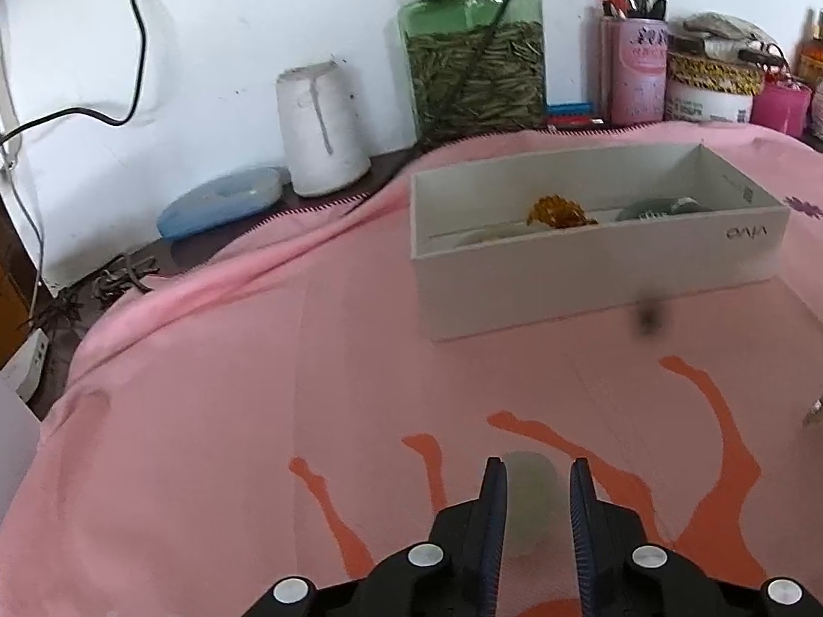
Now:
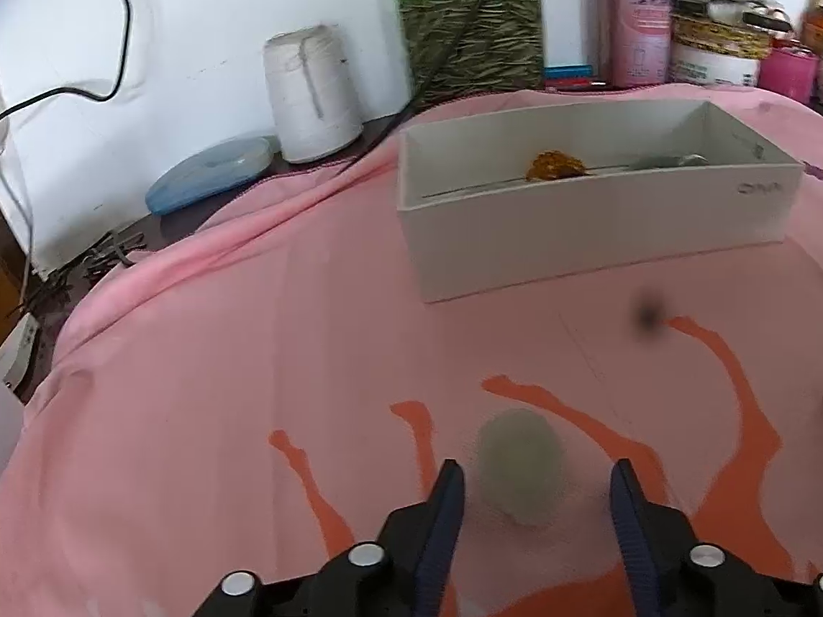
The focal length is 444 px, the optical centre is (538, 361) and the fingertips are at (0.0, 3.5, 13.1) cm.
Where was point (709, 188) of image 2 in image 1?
[699, 234]
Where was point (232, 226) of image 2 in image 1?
[248, 259]
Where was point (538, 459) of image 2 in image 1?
[538, 491]
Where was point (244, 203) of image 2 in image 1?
[259, 236]
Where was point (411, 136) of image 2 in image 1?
[419, 182]
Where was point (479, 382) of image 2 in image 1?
[485, 418]
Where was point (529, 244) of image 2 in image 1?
[532, 289]
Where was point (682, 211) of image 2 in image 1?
[673, 257]
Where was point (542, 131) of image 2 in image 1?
[544, 176]
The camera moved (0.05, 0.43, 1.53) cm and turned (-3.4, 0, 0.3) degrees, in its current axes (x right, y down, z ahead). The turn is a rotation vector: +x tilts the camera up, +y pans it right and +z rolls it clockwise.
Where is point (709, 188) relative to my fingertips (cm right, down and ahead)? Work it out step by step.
Same point in image 1: (699, 234)
Lens distortion: too large to triangulate
Depth by eye ≈ 16.9 cm
Right of the camera ≈ 7.3 cm
Down from the camera ≈ -7.4 cm
Offset = (right, down, depth) − fingertips = (7.3, -7.4, 16.9) − (0.0, 3.5, 13.1) = (7.3, -10.9, 3.8) cm
Would closing now pinch that exact spot? no
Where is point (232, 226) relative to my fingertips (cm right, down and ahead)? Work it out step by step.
Same point in image 1: (248, 259)
Lens distortion: too large to triangulate
Depth by eye ≈ 21.5 cm
Right of the camera ≈ -18.7 cm
Down from the camera ≈ -8.2 cm
Offset = (right, down, depth) − fingertips = (-18.7, -8.2, 21.5) − (0.0, 3.5, 13.1) = (-18.7, -11.7, 8.4) cm
Would closing now pinch that exact spot? no
